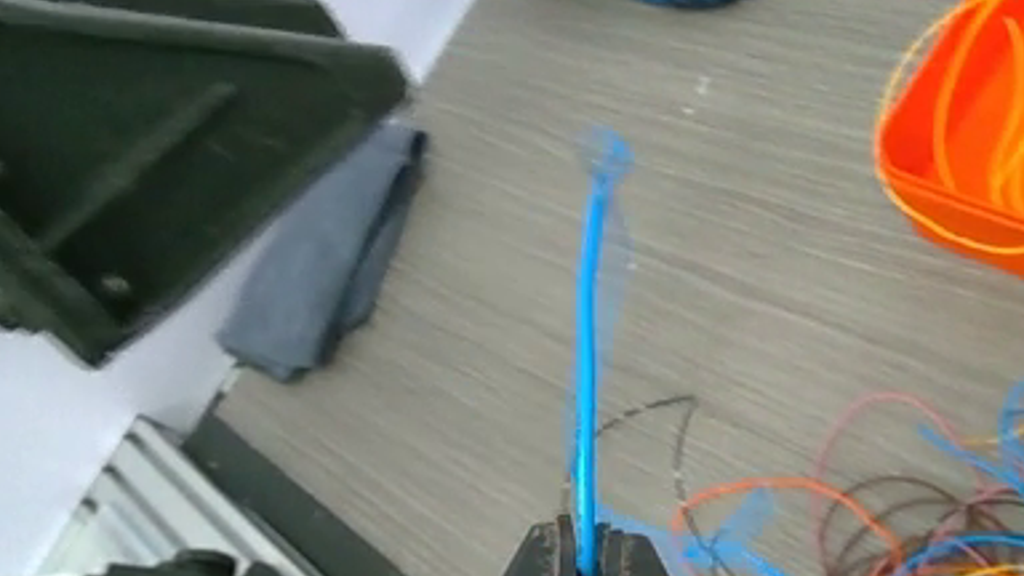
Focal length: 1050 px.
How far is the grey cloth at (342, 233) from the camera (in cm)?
72.2
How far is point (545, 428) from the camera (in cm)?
58.2
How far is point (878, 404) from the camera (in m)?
0.482
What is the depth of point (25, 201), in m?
0.190
